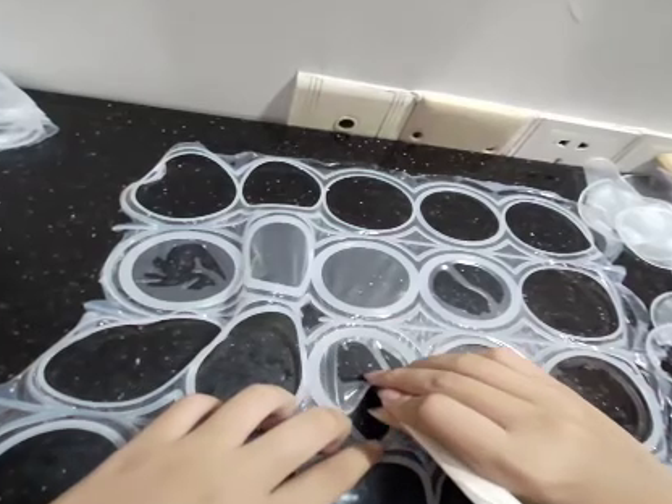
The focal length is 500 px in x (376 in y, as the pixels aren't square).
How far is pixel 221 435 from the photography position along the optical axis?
0.176 m

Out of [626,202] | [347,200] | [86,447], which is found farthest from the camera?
[626,202]

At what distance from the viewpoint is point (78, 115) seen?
1.075 ft

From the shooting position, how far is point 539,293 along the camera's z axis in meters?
0.301

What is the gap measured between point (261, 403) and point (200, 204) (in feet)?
0.534

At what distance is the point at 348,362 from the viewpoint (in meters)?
0.248

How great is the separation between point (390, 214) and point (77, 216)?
0.591ft

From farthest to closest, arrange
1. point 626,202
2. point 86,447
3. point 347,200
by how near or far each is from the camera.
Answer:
point 626,202
point 347,200
point 86,447

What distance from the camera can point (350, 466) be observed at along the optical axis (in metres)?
0.193

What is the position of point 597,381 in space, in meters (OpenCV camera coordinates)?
(0.138, 0.089, 0.267)

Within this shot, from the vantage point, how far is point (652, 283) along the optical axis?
0.325 meters

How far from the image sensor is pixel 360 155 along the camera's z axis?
1.160ft

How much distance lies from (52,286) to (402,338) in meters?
0.175

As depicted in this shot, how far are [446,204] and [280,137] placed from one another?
13.2 cm

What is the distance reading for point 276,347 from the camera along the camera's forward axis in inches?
9.73

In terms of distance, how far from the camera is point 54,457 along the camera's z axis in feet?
0.672

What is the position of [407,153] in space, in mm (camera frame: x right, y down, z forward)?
(53, -98, 370)

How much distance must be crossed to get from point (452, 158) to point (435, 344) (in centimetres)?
19.6

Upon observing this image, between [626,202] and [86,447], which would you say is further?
[626,202]

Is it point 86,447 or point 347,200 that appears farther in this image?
point 347,200

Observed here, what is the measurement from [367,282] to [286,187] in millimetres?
98

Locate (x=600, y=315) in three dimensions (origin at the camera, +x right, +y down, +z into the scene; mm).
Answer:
(155, 48, 296)
